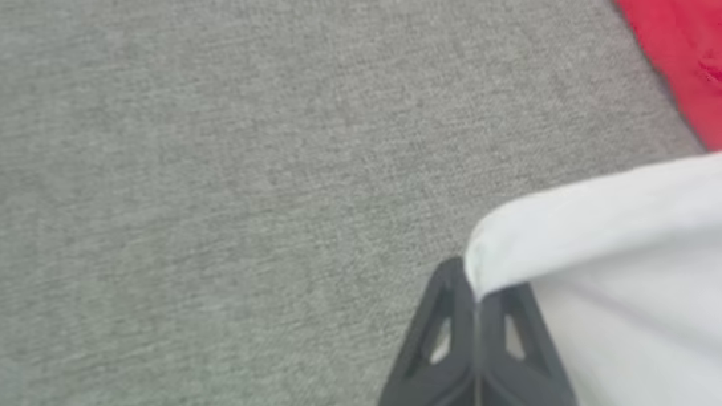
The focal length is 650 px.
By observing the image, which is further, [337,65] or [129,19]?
[129,19]

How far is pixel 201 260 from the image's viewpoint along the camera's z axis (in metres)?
0.15

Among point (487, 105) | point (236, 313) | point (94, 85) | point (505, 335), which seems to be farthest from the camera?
point (94, 85)

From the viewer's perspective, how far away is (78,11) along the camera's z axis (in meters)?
0.20

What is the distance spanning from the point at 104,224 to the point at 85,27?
2.73 inches

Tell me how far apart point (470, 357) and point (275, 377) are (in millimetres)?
58

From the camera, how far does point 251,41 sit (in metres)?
0.18

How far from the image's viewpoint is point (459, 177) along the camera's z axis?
14.8 centimetres

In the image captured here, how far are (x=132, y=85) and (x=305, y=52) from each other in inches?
1.71

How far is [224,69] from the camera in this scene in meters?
0.18

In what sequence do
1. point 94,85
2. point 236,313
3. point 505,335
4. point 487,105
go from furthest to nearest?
point 94,85 > point 487,105 > point 236,313 > point 505,335

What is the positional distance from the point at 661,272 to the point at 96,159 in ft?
0.42

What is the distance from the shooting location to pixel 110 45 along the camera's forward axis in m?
0.19

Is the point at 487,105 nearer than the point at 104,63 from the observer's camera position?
Yes

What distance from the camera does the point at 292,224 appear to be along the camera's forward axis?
0.484 feet

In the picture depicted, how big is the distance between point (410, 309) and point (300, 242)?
0.095 ft

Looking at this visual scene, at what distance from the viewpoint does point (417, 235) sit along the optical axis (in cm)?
14.1

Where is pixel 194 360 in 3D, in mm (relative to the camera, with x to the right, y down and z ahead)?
(-31, 30, 133)

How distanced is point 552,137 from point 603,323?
65 millimetres

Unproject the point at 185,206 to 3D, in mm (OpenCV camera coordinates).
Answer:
(-37, 1, 155)

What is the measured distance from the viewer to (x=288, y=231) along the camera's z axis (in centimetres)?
14.7

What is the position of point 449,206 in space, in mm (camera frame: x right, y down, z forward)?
(20, 1, 144)
